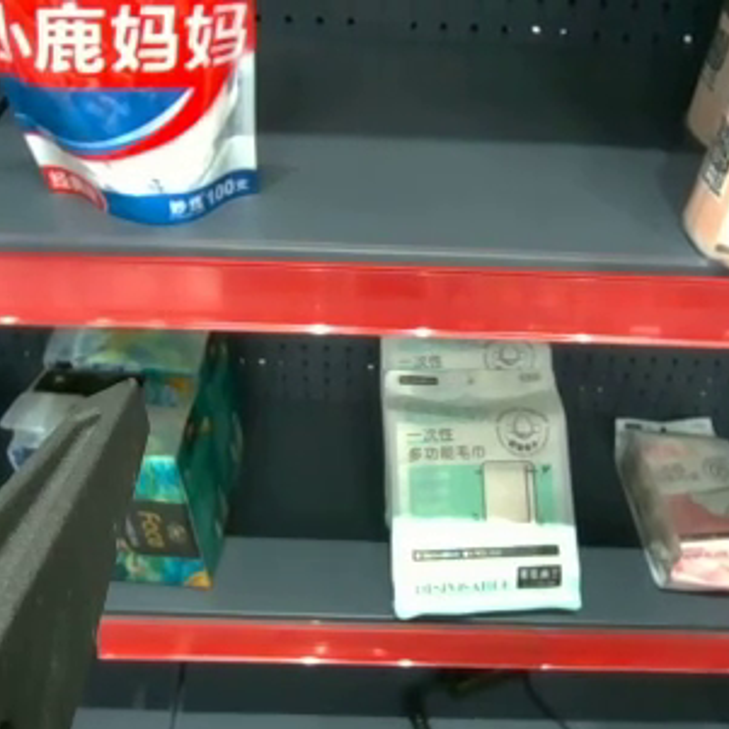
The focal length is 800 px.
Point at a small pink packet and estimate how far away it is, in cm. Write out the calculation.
Pixel: (703, 504)
Opposite edges: (671, 422), (727, 590)
Size in pixels = sqrt((727 - 671)^2 + (590 - 422)^2) = 177 px
Physical size ≈ 18.5 cm
Depth = focal length * physical size / size in pixels = 800 * 18.5 / 177 = 83.6 cm
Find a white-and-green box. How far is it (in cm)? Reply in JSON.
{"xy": [475, 473], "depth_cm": 72.1}
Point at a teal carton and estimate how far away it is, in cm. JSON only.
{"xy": [185, 461], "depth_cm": 61.7}
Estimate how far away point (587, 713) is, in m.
1.029
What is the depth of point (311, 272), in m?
0.425
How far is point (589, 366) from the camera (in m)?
0.826
